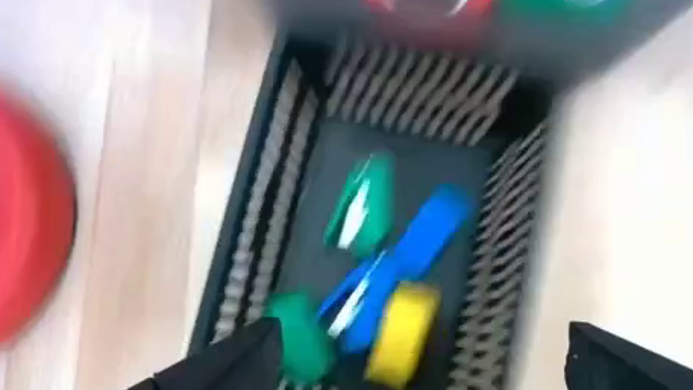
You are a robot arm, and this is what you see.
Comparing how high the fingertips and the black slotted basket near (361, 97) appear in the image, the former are lower.
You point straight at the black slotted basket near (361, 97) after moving 1.6 cm left and 4.6 cm up.
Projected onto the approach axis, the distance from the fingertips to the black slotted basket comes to 13.5 cm.
